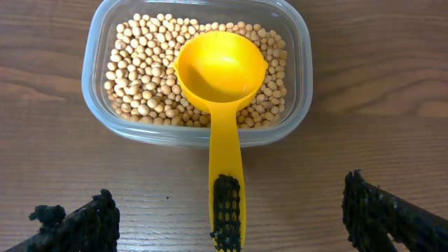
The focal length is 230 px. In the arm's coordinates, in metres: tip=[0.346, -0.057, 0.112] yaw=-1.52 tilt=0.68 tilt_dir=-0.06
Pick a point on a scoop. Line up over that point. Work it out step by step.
Scoop: at (220, 70)
Spot straight below the gripper: (215, 200)
Offset right in the picture ≈ 0.005 m
Offset up in the picture ≈ 0.100 m
Picture right, in the arm's axes = (cos(yaw), sin(yaw)) = (cos(-1.52), sin(-1.52)) = (0.051, -0.999)
Picture up, in the arm's axes = (-sin(yaw), cos(yaw)) = (0.999, 0.051)
Move = offset right × picture right + offset up × picture up = 0.005 × (0.051, -0.999) + 0.100 × (0.999, 0.051) = (0.100, 0.000) m
Goal = tip + move = (0.346, -0.057) + (0.100, 0.000) = (0.446, -0.057) m
Length of the move = √(0.100² + 0.000²) = 0.100 m
Lined up before moving (within 0.02 m)? 0.100 ≥ 0.02, so no
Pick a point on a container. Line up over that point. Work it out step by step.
Container: at (302, 78)
Spot straight below the gripper: (215, 200)
Offset right in the picture ≈ 0.063 m
Offset up in the picture ≈ 0.085 m
Picture right, in the arm's axes = (cos(yaw), sin(yaw)) = (cos(-1.52), sin(-1.52)) = (0.051, -0.999)
Picture up, in the arm's axes = (-sin(yaw), cos(yaw)) = (0.999, 0.051)
Move = offset right × picture right + offset up × picture up = 0.063 × (0.051, -0.999) + 0.085 × (0.999, 0.051) = (0.088, -0.059) m
Goal = tip + move = (0.346, -0.057) + (0.088, -0.059) = (0.434, -0.116) m
Length of the move = √(0.088² + (-0.059)²) = 0.106 m
Lined up before moving (within 0.02 m)? 0.106 ≥ 0.02, so no
